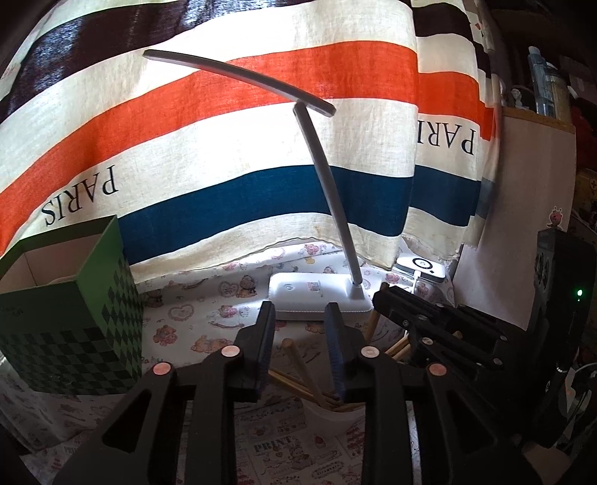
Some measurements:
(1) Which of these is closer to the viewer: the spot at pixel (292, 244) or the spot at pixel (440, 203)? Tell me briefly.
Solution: Should be the spot at pixel (440, 203).
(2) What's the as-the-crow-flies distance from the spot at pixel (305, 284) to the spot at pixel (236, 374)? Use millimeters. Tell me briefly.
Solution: About 238 millimeters apart.
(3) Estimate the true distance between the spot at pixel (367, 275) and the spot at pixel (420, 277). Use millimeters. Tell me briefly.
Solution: Best guess: 101 millimeters.
